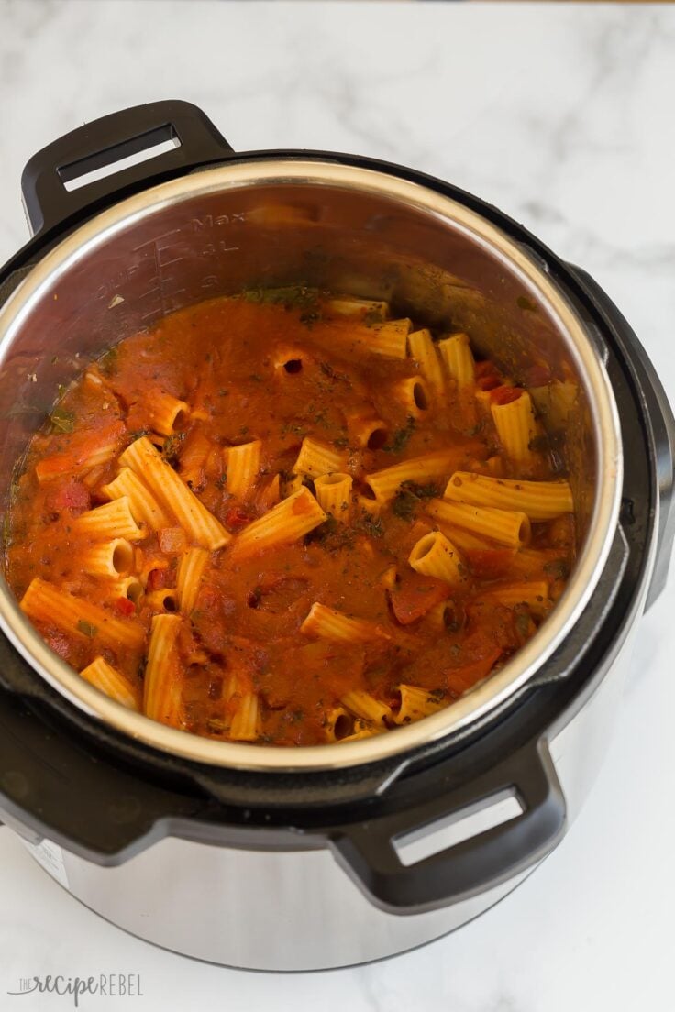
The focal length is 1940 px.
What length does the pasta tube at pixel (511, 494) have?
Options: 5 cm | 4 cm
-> 5 cm
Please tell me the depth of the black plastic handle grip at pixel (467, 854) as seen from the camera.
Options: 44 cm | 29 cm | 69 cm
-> 69 cm
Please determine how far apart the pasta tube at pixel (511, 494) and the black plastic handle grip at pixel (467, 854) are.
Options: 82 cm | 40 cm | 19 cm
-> 19 cm
